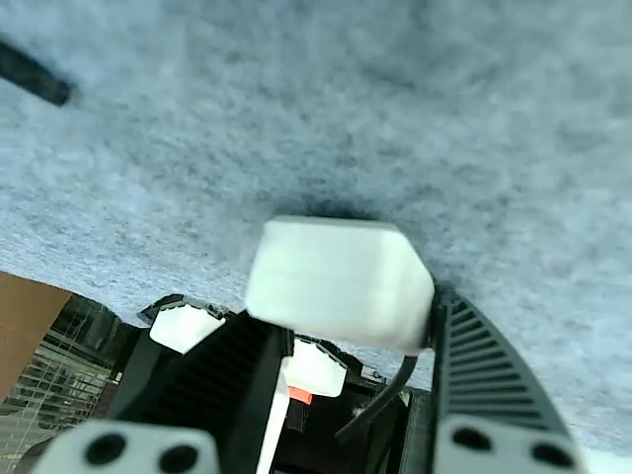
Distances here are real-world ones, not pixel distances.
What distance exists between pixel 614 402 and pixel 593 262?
10.8 centimetres

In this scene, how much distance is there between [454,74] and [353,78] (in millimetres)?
14

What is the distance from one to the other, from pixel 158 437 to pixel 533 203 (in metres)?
0.073

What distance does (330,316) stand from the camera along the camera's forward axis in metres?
0.092

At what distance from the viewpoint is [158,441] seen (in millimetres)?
73

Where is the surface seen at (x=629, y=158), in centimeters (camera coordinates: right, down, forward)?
(4.3, -1.1, 6.1)

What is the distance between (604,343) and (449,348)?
0.049 m

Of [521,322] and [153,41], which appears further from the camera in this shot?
[521,322]

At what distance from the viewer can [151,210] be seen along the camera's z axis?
12.5cm

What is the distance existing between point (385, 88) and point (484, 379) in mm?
62

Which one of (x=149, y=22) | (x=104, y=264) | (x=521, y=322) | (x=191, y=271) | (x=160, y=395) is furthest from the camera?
(x=104, y=264)

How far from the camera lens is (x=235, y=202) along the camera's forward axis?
0.347ft

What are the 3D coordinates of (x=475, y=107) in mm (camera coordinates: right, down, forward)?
(22, -18, 60)

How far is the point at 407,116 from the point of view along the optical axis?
65mm

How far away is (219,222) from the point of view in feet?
0.388

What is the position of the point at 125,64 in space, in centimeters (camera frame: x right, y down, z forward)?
(-3.1, -2.8, 7.3)

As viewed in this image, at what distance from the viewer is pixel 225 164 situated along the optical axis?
0.092m

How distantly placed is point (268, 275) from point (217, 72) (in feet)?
0.143

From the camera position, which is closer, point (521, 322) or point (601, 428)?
point (521, 322)

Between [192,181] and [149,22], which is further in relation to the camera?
[192,181]

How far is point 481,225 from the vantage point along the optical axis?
0.279 ft

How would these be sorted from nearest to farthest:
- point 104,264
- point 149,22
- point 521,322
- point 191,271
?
point 149,22 < point 521,322 < point 191,271 < point 104,264

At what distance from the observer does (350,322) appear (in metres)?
0.090
